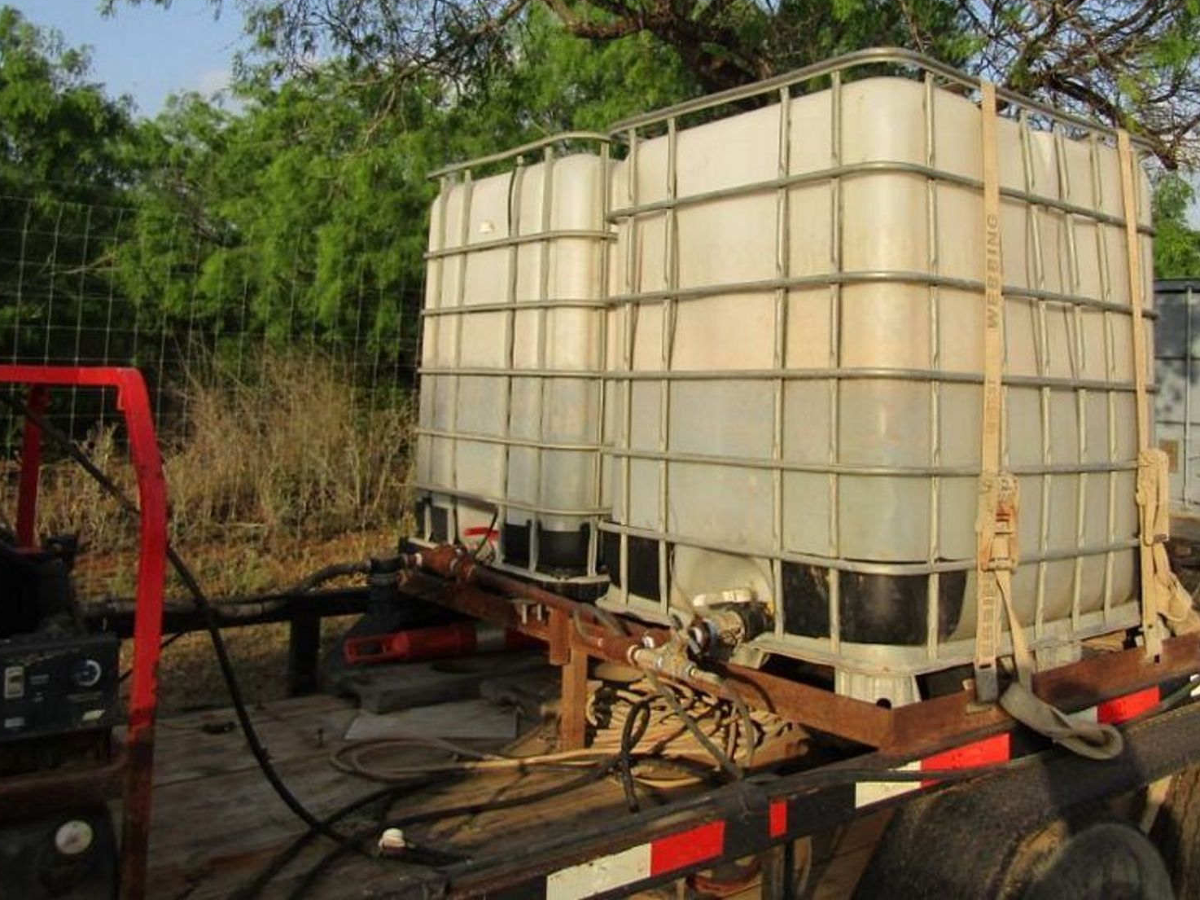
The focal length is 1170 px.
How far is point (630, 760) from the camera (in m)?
3.348
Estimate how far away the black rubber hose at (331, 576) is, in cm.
453.1
